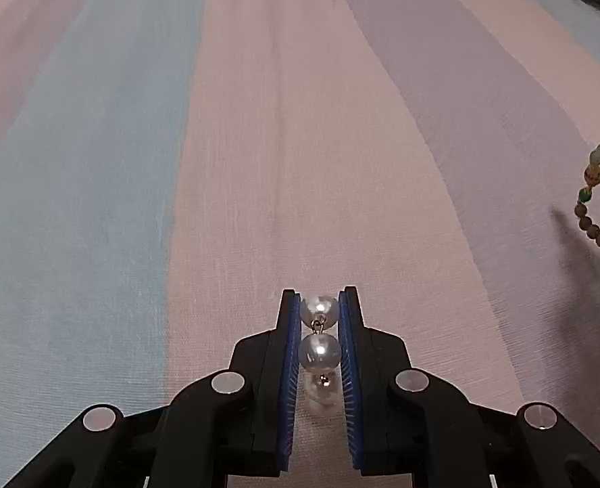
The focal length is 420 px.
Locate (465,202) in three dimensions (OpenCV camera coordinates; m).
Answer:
(0.093, -0.023, 0.220)

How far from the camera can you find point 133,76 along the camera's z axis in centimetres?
28.3

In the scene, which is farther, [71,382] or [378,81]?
[378,81]

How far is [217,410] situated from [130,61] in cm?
31.2

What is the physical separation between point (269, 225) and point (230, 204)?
0.025 meters

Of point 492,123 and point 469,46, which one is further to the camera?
point 469,46

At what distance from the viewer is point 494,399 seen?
15.9 centimetres

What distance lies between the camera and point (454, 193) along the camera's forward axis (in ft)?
0.733

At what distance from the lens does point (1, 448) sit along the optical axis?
0.133 metres

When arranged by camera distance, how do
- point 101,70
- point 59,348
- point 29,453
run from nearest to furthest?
point 29,453, point 59,348, point 101,70

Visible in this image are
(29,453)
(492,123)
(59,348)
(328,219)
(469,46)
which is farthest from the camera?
(469,46)

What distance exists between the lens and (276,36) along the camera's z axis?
321mm

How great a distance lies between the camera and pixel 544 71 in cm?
32.2

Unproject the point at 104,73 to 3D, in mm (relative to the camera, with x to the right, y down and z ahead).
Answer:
(-158, -132, 285)

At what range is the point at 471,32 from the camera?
0.357 m

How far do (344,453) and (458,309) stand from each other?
0.084 metres

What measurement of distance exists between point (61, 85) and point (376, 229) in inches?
10.58

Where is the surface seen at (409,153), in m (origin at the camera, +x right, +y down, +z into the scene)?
(0.066, -0.054, 0.240)

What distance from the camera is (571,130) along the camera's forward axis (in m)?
0.269

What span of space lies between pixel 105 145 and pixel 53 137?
4.7cm

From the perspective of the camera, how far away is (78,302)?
177 millimetres

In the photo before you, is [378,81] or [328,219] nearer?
[328,219]

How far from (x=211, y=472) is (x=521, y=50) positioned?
17.19 inches
